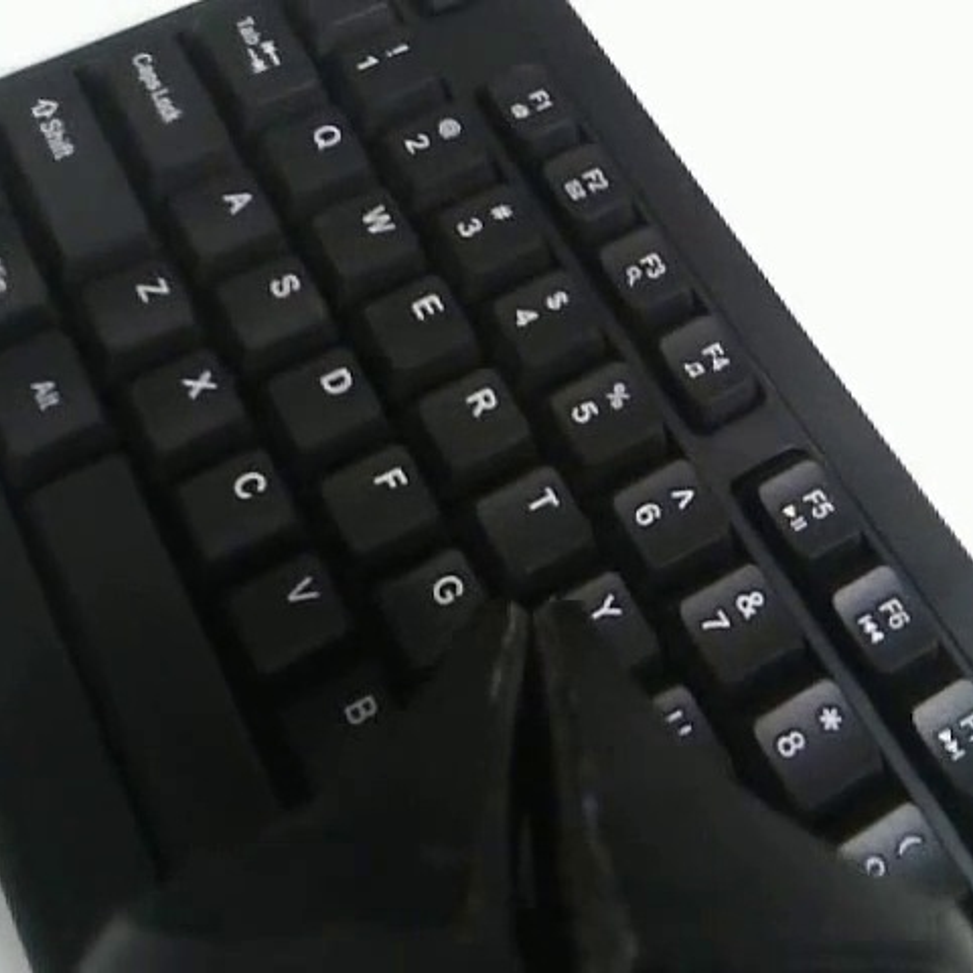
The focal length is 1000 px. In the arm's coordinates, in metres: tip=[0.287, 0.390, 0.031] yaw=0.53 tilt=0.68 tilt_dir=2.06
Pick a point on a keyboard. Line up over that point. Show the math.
Keyboard: at (311, 325)
Where the gripper would land: (517, 735)
Error right in the picture ≈ -0.034 m
Error up in the picture ≈ 0.063 m
Picture right, in the arm's axes = (cos(yaw), sin(yaw)) = (cos(0.53), sin(0.53)) = (0.863, 0.506)
Picture up, in the arm's axes = (-sin(yaw), cos(yaw)) = (-0.506, 0.863)
Move = error right × picture right + error up × picture up = -0.034 × (0.863, 0.506) + 0.063 × (-0.506, 0.863) = (-0.061, 0.037) m
Target = tip + move = (0.287, 0.390) + (-0.061, 0.037) = (0.226, 0.427) m
Distance to move = √((-0.061)² + 0.037²) = 0.071 m
Lined up to begin with (within 0.02 m)? 0.071 ≥ 0.02, so no
